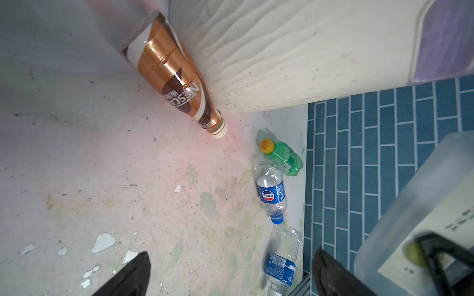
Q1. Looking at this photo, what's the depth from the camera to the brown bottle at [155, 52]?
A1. About 17.0 centimetres from the camera.

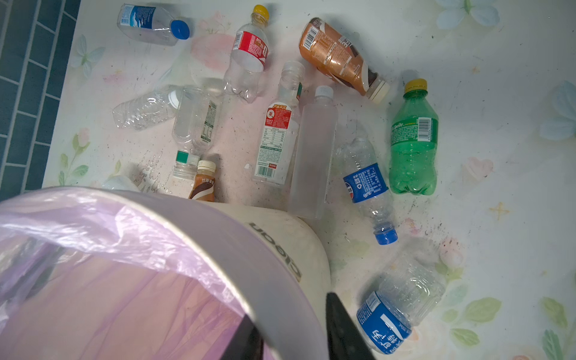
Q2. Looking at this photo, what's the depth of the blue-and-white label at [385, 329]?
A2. About 27.3 centimetres from the camera.

